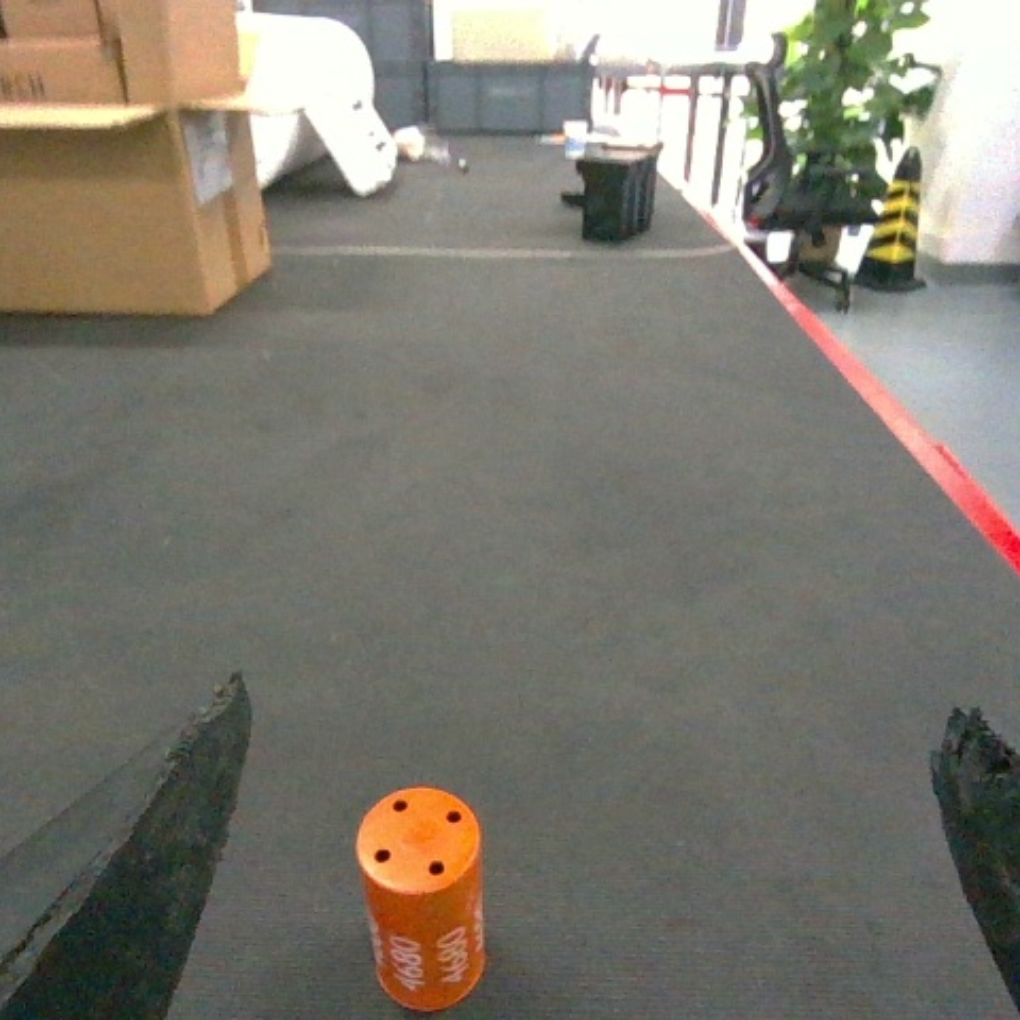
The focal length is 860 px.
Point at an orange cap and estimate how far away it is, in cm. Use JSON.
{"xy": [423, 895], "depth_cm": 29.3}
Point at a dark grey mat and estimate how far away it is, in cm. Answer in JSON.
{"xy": [498, 489], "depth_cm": 71.2}
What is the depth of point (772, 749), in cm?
45.7
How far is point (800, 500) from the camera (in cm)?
69.9
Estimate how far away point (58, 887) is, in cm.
6.9
